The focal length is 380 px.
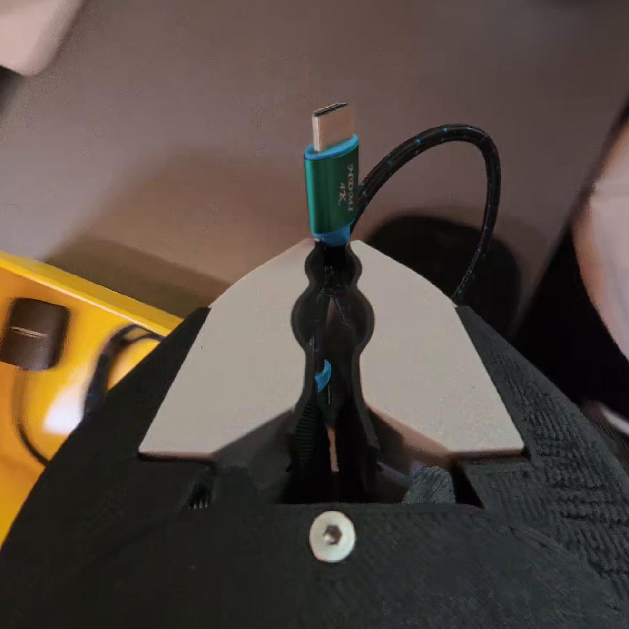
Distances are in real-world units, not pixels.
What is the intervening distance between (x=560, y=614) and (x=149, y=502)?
0.179ft

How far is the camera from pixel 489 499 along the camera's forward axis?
59 mm

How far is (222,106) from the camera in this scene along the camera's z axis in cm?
34.6

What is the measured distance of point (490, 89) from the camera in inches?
11.17

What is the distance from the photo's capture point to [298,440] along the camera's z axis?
7.4 centimetres

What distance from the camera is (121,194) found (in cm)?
37.1

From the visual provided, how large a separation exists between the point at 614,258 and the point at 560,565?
0.300 m

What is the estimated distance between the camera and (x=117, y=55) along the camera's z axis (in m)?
0.378

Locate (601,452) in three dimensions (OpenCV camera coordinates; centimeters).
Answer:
(4.7, 2.2, 6.3)

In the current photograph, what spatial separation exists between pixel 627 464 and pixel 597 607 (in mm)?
1116

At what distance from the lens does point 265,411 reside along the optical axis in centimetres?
7.3

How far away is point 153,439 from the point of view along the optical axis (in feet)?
0.229

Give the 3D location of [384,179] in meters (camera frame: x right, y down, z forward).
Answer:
(0.025, -0.049, 0.131)

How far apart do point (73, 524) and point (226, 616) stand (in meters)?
0.028

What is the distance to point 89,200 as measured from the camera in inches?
14.97

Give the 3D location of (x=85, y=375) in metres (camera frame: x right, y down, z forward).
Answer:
(-0.209, 0.052, 0.374)
